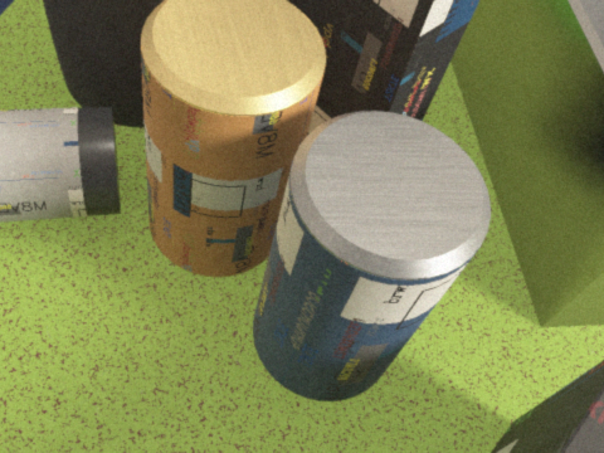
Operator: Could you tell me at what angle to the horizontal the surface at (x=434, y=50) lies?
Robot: 90°
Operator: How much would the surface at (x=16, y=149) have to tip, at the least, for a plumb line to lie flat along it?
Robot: 68°
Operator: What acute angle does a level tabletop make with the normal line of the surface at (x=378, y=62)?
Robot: 0°
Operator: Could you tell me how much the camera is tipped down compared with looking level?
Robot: 56°
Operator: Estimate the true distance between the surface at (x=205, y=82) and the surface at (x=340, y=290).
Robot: 8 cm
